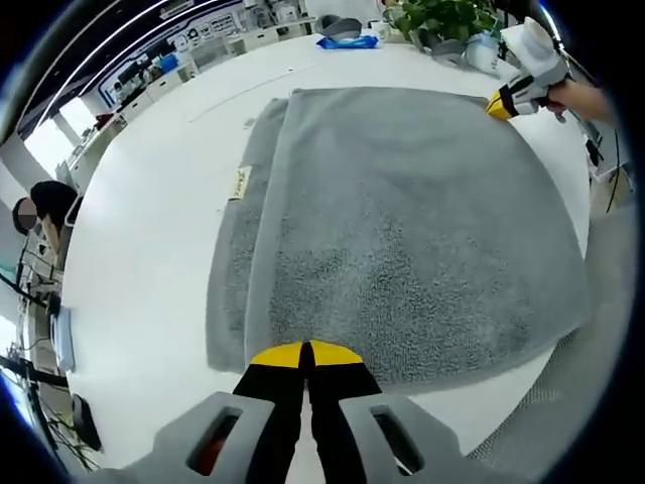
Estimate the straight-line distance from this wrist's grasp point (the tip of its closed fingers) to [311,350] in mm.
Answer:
28

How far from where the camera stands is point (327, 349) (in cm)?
9.4

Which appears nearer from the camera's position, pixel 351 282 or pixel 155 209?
pixel 351 282

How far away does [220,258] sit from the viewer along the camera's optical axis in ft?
0.492

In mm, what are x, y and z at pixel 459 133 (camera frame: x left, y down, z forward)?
(-141, -110, 153)

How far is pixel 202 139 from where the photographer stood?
25.3 centimetres

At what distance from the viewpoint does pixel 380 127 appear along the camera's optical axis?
0.166m

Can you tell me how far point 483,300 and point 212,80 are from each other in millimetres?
769

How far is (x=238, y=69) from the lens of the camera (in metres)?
0.444

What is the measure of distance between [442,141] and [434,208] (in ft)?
0.255

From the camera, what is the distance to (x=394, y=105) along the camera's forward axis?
0.580 ft

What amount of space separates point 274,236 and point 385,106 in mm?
173

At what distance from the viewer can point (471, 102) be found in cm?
17.1

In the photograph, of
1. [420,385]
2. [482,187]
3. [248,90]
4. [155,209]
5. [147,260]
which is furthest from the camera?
[248,90]

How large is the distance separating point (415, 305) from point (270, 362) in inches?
3.33

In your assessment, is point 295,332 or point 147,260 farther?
point 147,260

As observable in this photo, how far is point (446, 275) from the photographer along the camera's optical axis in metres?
0.113

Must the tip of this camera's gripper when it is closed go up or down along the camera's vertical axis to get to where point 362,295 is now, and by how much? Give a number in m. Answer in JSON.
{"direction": "up", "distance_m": 0.021}

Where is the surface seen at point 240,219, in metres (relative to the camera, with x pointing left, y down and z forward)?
(0.058, -0.020, 0.158)

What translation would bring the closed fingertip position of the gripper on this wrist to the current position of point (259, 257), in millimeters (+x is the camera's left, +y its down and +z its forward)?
(35, -42, 16)

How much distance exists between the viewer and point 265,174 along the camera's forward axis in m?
0.171

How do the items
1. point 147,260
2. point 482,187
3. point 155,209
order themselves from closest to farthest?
point 482,187, point 147,260, point 155,209

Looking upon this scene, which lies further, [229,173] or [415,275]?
[229,173]

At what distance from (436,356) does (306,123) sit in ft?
0.718

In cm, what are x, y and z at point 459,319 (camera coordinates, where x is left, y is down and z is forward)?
(-8.6, 4.4, 10.2)

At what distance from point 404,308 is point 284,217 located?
99 millimetres

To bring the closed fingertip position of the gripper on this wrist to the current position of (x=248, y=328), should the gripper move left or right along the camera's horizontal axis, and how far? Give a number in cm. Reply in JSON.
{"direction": "left", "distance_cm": 3.9}
